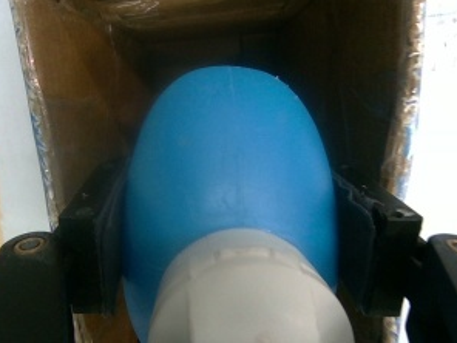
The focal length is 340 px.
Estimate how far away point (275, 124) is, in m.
0.08
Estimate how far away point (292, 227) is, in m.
0.07
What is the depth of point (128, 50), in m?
0.18
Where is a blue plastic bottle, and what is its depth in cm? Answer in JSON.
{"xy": [229, 170], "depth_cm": 7.6}
